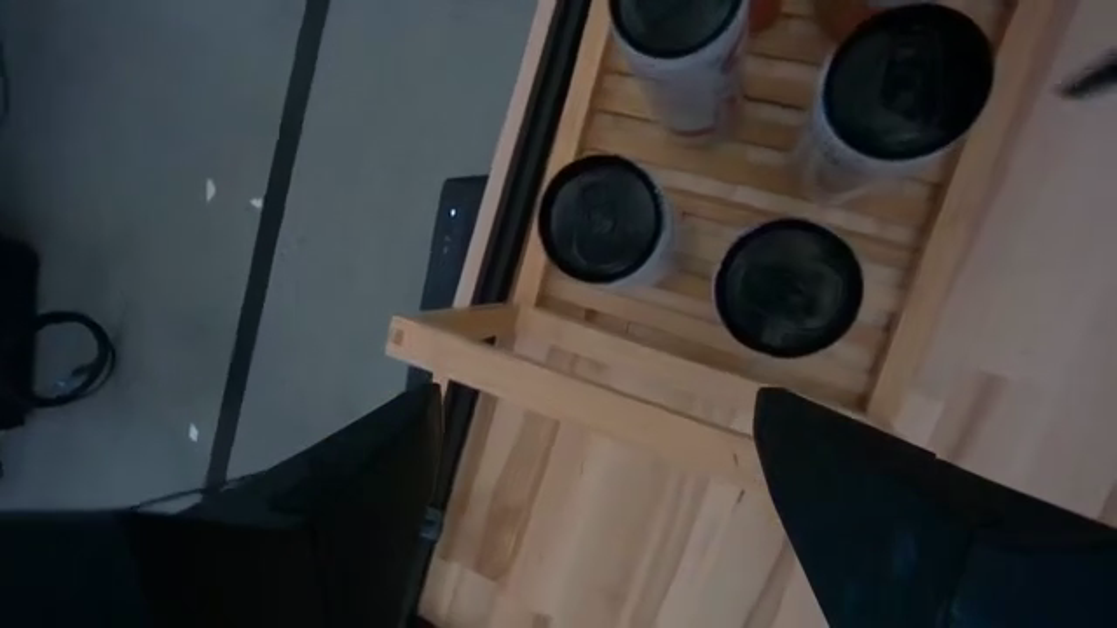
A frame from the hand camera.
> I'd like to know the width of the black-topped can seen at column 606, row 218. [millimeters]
The black-topped can seen at column 606, row 218 is roughly 57mm across.
